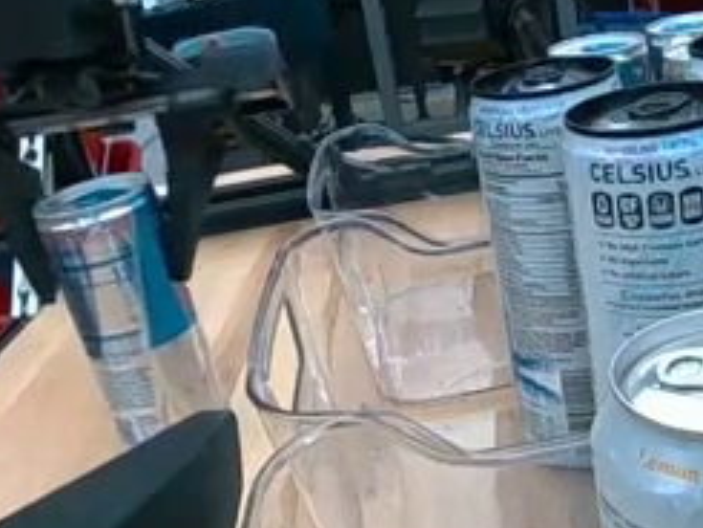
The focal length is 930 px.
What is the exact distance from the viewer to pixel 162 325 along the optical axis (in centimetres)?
43.8

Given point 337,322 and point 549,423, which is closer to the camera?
point 549,423

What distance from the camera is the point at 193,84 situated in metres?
0.409

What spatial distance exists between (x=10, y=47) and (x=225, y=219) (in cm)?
41.5

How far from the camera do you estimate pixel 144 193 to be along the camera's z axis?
0.427 m

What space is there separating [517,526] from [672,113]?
6.93 inches

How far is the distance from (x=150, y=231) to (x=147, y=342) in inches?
2.03

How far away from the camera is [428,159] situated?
2.567 ft

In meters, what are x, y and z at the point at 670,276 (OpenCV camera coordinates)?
(0.094, 0.004, 0.267)

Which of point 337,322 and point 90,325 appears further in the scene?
point 337,322

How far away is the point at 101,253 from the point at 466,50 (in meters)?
0.363

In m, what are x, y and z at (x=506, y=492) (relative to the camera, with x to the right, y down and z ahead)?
(0.065, 0.095, 0.381)

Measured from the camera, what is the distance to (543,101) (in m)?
0.319

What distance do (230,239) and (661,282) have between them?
1.746 ft

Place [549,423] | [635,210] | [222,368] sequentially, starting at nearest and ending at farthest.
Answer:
[635,210]
[549,423]
[222,368]

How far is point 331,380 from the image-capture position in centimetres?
50.9

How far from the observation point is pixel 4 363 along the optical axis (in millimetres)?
630

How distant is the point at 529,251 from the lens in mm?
339

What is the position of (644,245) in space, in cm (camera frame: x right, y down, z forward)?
(8.6, -0.5, 26.6)

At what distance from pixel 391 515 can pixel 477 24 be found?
404 millimetres

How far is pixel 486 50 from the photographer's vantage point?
2.239 ft

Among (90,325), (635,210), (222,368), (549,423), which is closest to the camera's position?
(635,210)

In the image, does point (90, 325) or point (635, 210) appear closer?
point (635, 210)
